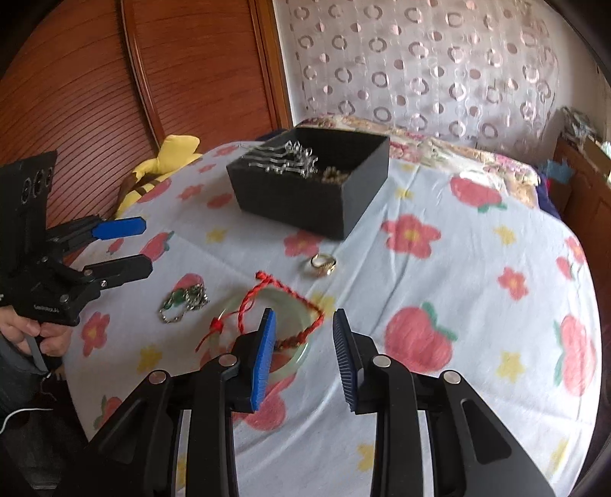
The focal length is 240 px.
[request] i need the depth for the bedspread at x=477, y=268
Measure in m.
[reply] 0.159 metres.
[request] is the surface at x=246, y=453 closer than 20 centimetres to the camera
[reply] Yes.
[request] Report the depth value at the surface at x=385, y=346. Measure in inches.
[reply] 5.3 inches.
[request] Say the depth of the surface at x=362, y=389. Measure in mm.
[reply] 69 millimetres.
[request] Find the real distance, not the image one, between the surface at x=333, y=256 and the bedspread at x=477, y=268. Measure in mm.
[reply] 127 millimetres.
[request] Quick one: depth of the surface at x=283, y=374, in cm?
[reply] 12.8 centimetres.
